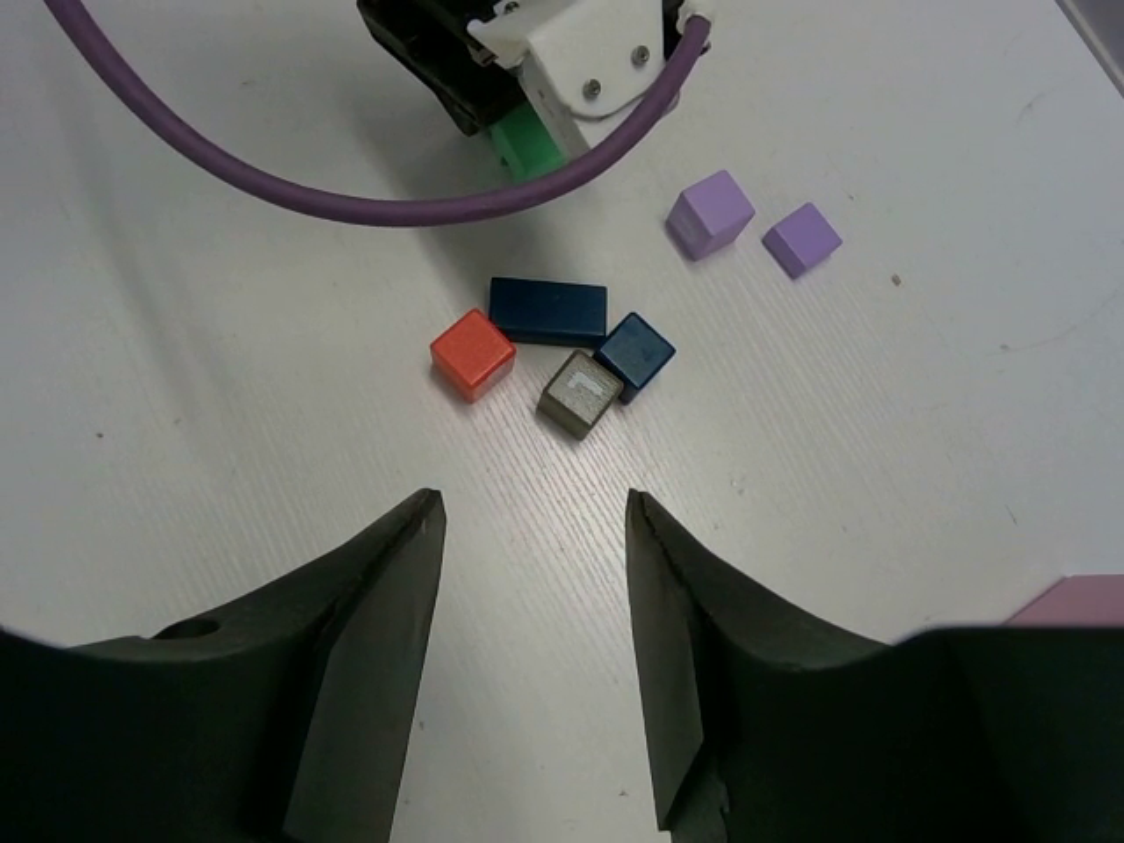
In standard image coordinates, where y grows downward, which of the lilac cube seen at (x=712, y=211) or the red-orange cube seen at (x=475, y=355) has the smaller y value? The lilac cube.
If the lilac cube seen at (x=712, y=211) were pushed toward the right edge of the photo, would it get horizontally farther from the blue brick seen at (x=533, y=311)? Yes.
If a tape measure were stretched from the blue brick seen at (x=533, y=311) to the lilac cube seen at (x=712, y=211), which way would it unroll in the image, left or right? Right.
